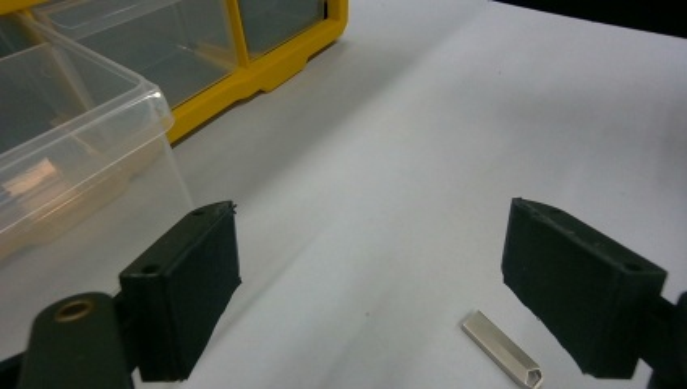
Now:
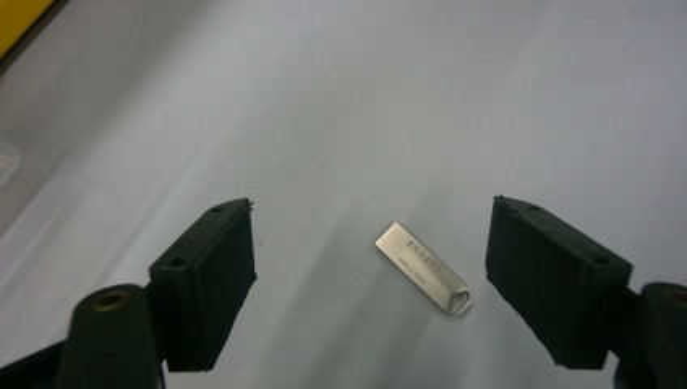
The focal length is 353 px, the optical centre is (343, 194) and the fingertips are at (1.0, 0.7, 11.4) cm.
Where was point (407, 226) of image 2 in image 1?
[487, 313]
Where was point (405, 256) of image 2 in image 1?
[487, 337]
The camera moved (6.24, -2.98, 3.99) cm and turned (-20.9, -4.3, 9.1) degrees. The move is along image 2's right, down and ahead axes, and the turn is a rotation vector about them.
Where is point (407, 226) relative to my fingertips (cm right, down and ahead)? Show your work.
Same point in image 1: (487, 313)
Lens distortion: small
Without the rotation = (487, 313) rotated by (20.9, 4.3, -9.1) degrees = (519, 156)
Parallax in x = 519 - 407 = 112 px
Pixels from centre = 519 - 343 = 176 px
Depth = (focal length * move right - pixels from centre * move ahead) / parallax = (353 * 6.24 - 176 * 3.99) / 112 = (2202.72 - 702.24) / 112 = 1500.48 / 112 = 13.4 cm
Right of the camera = (x - centre x) * depth / focal length = (407 - 343) * 13.4 / 353 = 2.4 cm
Down from the camera = (y - centre y) * depth / focal length = (226 - 194) * 13.4 / 353 = 1.2 cm
From the fingertips = (right, down, depth) - fingertips = (2.4, 1.2, 13.4) - (1.0, 0.7, 11.4) = (1.4, 0.5, 2.0) cm
Would closing now pinch that exact spot? no
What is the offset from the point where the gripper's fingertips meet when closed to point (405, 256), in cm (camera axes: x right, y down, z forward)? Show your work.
Same point in image 1: (487, 337)
Lens distortion: small
Without the rotation = (487, 337) rotated by (20.9, 4.3, -9.1) degrees = (519, 179)
Parallax in x = 519 - 405 = 114 px
Pixels from centre = 519 - 343 = 176 px
Depth = (focal length * move right - pixels from centre * move ahead) / parallax = (353 * 6.24 - 176 * 3.99) / 114 = (2202.72 - 702.24) / 114 = 1500.48 / 114 = 13.2 cm
Right of the camera = (x - centre x) * depth / focal length = (405 - 343) * 13.2 / 353 = 2.3 cm
Down from the camera = (y - centre y) * depth / focal length = (256 - 194) * 13.2 / 353 = 2.3 cm
From the fingertips = (right, down, depth) - fingertips = (2.3, 2.3, 13.2) - (1.0, 0.7, 11.4) = (1.3, 1.6, 1.8) cm
Would closing now pinch that exact spot? no
